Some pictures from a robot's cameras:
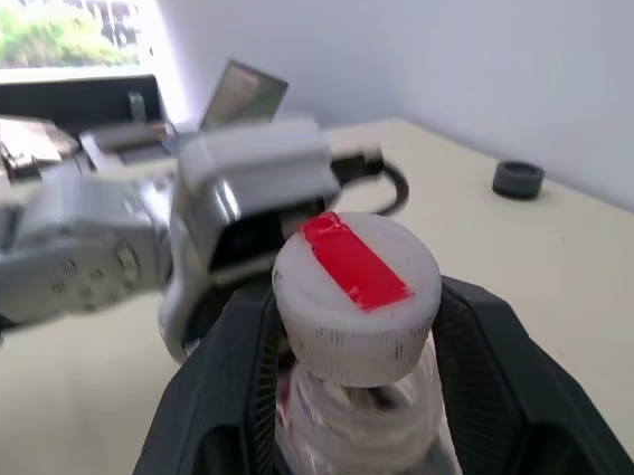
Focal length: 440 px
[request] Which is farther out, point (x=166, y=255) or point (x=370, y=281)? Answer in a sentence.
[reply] From the camera's viewpoint, the farther of point (x=166, y=255) and point (x=370, y=281) is point (x=166, y=255).
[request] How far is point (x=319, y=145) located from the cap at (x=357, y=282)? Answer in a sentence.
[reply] From point (x=319, y=145) to the cap at (x=357, y=282) it is 2.5 in.
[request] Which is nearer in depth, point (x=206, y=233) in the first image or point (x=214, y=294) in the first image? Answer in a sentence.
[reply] In the depth comparison of point (x=206, y=233) in the first image and point (x=214, y=294) in the first image, the closer one is point (x=206, y=233) in the first image.
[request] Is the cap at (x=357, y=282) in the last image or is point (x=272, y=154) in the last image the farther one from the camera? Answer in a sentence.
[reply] Of the cap at (x=357, y=282) in the last image and point (x=272, y=154) in the last image, the one farther from the camera is point (x=272, y=154) in the last image.
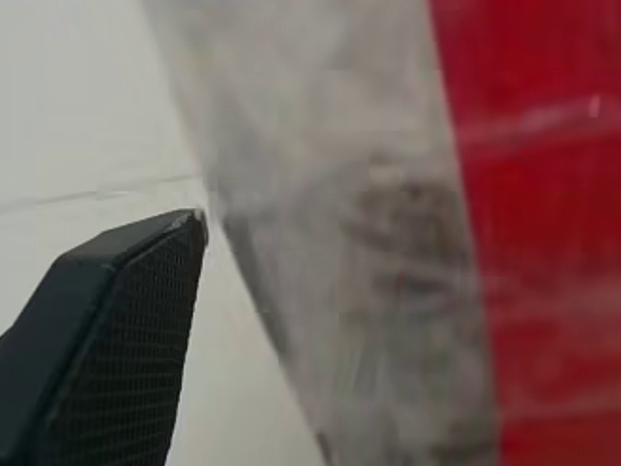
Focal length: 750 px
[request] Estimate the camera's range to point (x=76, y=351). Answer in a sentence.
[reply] From the look of it, point (x=76, y=351) is 2.6 in from the camera.
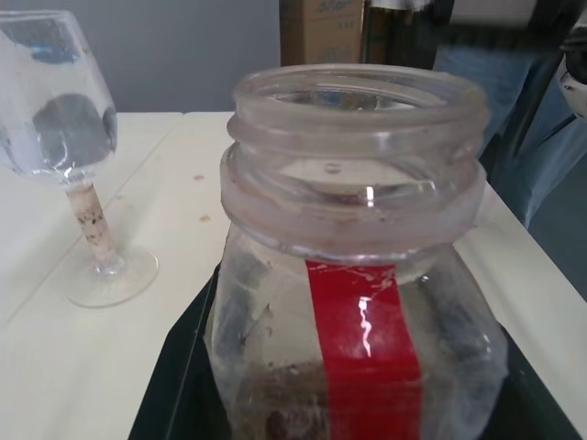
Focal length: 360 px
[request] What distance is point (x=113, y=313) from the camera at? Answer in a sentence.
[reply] The camera is separated from point (x=113, y=313) by 9.9 in.
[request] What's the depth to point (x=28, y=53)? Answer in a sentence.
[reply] Point (x=28, y=53) sits 7.3 in from the camera.
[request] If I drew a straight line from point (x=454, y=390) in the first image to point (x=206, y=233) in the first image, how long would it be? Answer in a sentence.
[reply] Measured in 3D, the distance from point (x=454, y=390) in the first image to point (x=206, y=233) in the first image is 3.3 in.
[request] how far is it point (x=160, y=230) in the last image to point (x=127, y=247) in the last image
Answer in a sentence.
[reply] Measured point to point, point (x=160, y=230) in the last image and point (x=127, y=247) in the last image are 1.2 in apart.
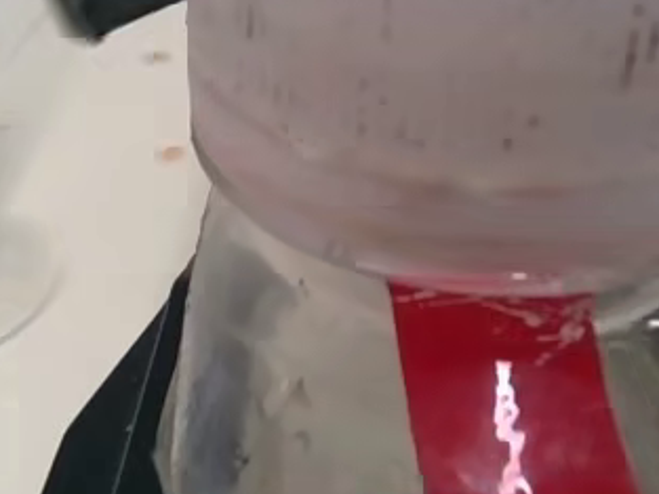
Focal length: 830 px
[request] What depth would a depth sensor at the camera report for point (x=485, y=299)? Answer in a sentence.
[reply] The picture puts point (x=485, y=299) at a depth of 2.3 in.
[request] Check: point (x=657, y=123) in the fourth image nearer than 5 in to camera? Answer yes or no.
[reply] Yes
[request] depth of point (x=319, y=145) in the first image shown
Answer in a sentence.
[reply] The distance from the camera to point (x=319, y=145) in the first image shown is 5.3 in.
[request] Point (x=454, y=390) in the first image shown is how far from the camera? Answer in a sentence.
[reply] Along the camera's viewing axis, point (x=454, y=390) in the first image shown is 3.2 in out.
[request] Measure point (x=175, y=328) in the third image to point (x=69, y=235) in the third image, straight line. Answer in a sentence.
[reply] As the crow flies, point (x=175, y=328) in the third image to point (x=69, y=235) in the third image is 12.3 in.
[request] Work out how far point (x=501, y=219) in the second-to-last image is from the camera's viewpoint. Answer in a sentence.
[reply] From the lens, point (x=501, y=219) in the second-to-last image is about 12.3 in away.
